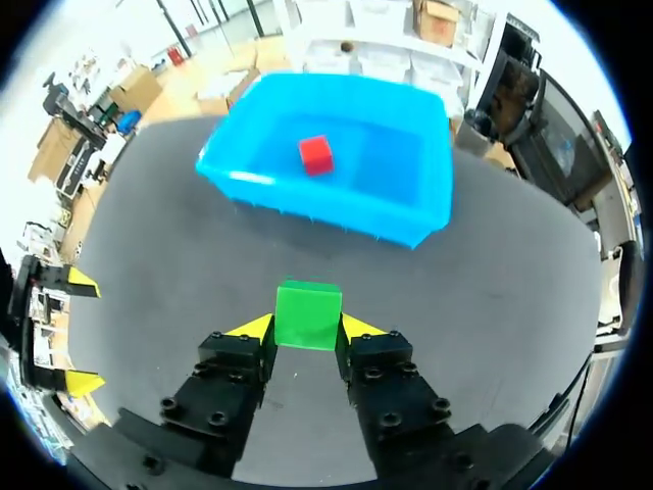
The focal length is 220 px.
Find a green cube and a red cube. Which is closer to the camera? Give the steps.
Green cube: at (307, 314), depth ≈ 10.0 cm
Red cube: at (316, 155), depth ≈ 20.5 cm
Comparison: 10.0 < 20.5
Closer to the camera: green cube
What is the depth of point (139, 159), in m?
0.31
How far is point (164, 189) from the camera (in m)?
0.27
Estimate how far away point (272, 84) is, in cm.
22.6
